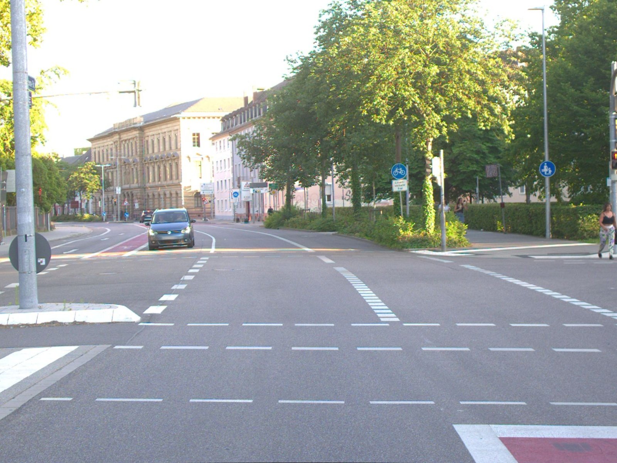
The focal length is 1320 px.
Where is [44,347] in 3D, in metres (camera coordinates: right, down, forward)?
(-2.94, 1.28, 14.67)

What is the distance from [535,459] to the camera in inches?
315

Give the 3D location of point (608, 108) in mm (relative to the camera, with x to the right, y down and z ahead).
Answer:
(10832, -4417, 47823)

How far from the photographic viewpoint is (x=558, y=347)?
14675mm

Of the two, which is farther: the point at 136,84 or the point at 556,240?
the point at 556,240

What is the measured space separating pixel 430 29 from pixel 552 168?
30.5 feet

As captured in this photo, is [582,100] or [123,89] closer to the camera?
[123,89]

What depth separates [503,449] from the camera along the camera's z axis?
8.43 m

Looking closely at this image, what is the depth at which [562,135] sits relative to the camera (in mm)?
54950

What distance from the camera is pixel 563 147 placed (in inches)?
2021

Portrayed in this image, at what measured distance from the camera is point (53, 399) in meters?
10.3

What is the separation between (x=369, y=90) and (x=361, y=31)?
2253mm

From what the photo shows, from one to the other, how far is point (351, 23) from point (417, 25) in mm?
9736

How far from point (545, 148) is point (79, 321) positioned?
4127cm

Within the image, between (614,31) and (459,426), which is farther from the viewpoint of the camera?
(614,31)

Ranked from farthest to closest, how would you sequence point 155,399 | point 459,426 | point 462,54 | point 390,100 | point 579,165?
1. point 579,165
2. point 462,54
3. point 390,100
4. point 155,399
5. point 459,426

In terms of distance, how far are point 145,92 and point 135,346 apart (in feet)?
98.7

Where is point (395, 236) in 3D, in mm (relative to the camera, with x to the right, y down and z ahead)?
(3463, 186, 52916)

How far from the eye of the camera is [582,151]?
49192mm

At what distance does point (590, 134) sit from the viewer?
52.4 m

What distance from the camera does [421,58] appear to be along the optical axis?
43260 mm

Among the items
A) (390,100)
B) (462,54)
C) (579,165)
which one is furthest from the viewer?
(579,165)

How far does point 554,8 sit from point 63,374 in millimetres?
40059
